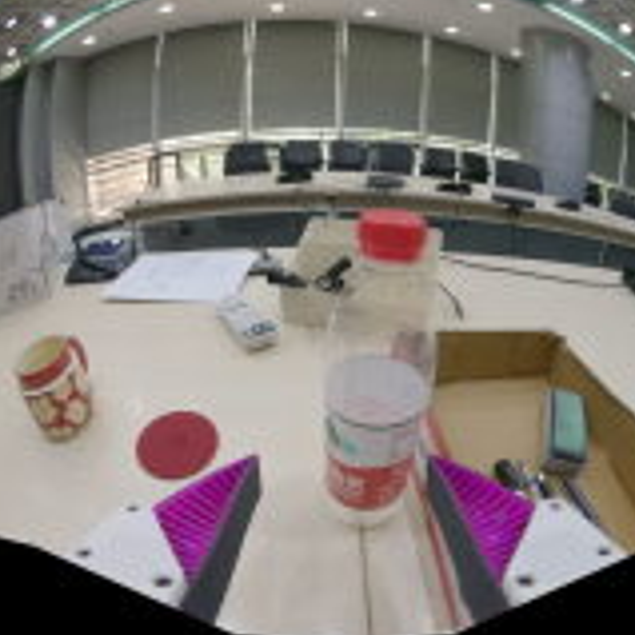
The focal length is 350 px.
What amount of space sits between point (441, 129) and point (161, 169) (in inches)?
171.89

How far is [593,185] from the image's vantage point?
4628 mm

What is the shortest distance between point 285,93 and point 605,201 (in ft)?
20.227

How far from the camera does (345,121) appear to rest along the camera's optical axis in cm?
463.8

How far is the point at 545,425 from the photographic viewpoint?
298 mm

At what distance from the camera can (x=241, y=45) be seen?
377.9 centimetres

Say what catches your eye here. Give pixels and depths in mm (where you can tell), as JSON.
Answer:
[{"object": "round red coaster", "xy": [177, 445], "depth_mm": 312}, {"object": "cardboard box", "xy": [617, 445], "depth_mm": 242}, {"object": "red lid", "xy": [393, 237], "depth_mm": 147}, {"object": "patterned mug", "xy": [57, 385], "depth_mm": 281}, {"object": "pale table", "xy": [17, 505]}, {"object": "clear plastic cup", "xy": [373, 433]}]

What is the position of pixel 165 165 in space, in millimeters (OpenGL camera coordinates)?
(-2254, 2218, -4411)

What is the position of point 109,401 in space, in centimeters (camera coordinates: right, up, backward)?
(-25.8, -9.9, -36.5)

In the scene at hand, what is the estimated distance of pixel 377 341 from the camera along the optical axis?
0.532ft

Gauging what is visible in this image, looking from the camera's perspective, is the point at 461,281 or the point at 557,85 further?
the point at 557,85

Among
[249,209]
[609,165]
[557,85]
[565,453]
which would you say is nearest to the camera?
[565,453]

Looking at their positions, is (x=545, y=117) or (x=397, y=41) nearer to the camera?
(x=545, y=117)

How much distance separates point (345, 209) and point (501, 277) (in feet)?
3.762

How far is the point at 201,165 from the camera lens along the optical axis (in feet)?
14.826

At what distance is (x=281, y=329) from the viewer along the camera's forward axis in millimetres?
508

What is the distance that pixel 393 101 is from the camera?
4555mm

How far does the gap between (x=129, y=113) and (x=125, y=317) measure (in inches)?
203.62
